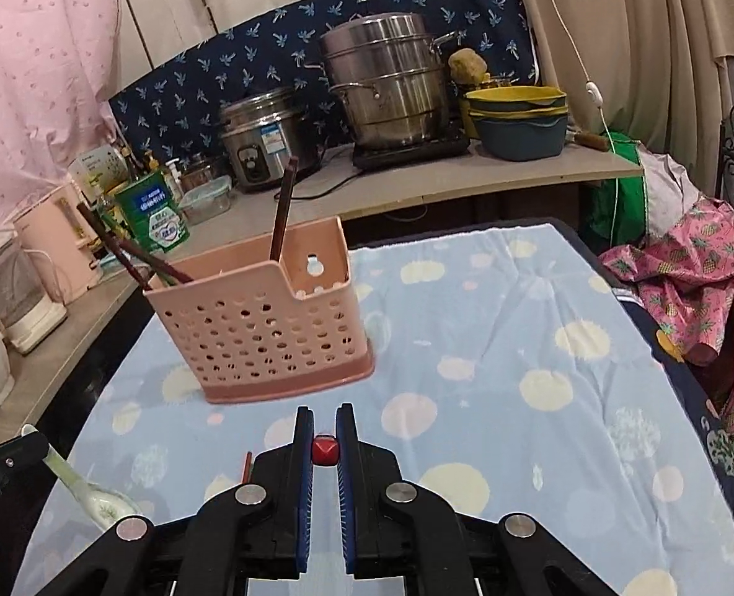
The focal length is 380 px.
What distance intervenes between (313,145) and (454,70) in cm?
44.1

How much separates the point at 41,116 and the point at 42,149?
0.11 meters

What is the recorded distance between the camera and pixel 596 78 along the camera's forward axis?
86.6cm

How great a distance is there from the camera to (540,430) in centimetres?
27.1

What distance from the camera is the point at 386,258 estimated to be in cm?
55.6

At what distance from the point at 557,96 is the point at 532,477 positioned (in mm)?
740

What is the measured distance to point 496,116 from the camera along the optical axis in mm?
696

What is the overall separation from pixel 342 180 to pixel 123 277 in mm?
543

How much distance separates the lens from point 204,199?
88.9cm

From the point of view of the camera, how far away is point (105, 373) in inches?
26.03

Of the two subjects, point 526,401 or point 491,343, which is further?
point 491,343

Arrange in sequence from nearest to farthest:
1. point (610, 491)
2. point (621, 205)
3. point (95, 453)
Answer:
point (610, 491)
point (95, 453)
point (621, 205)

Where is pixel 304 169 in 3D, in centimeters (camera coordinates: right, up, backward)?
(-16.4, 35.0, -99.3)

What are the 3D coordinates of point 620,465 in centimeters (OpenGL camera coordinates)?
(19.6, -12.0, -22.4)

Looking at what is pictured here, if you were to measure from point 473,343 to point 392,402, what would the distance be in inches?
4.11

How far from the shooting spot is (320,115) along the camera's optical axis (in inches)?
45.10

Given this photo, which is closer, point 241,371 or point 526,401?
point 526,401

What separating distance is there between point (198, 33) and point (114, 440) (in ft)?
4.38

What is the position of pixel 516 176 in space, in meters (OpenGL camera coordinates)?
(0.292, 0.237, -0.682)

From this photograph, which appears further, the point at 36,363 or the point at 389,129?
the point at 389,129

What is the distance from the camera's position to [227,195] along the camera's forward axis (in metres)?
0.94

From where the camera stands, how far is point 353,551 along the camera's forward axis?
63 mm

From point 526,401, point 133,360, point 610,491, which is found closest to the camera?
point 610,491
